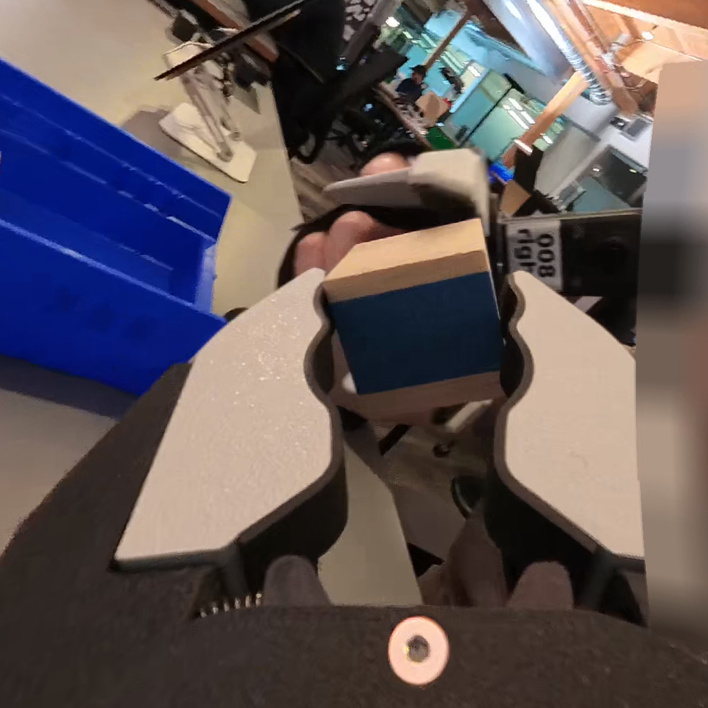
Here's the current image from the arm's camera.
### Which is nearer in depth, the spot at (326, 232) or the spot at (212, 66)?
the spot at (326, 232)

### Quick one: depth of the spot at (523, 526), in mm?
approx. 71mm

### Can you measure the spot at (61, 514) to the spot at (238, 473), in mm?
approx. 22mm

